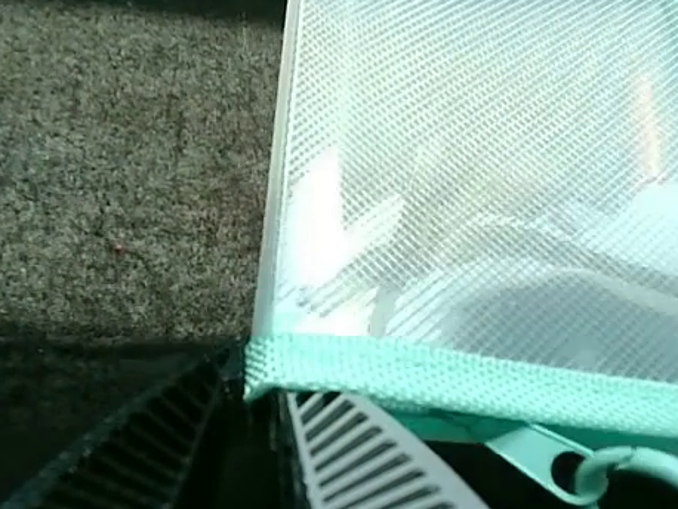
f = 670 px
Is pixel (x=17, y=265) nearer the camera than pixel (x=125, y=444) is? (Y/N) N
Camera-to-pixel (x=46, y=219) range? The distance from the camera to pixel (x=46, y=219) is 18.0 centimeters.
Depth to pixel (x=0, y=114), please. Pixel (x=0, y=114) is at a depth of 18.9 centimeters.
How far is pixel (x=21, y=218) from me, looking through this camera? From the lens, pixel (x=21, y=218) is about 17.9 centimeters away.
Would pixel (x=61, y=65) be more than 32 centimeters from the camera in this shot? (Y/N) N
What's the spatial distance between pixel (x=125, y=444) and pixel (x=49, y=107)? The straight-line distance between pixel (x=125, y=444) and pixel (x=49, y=107) is 12.9 centimeters.
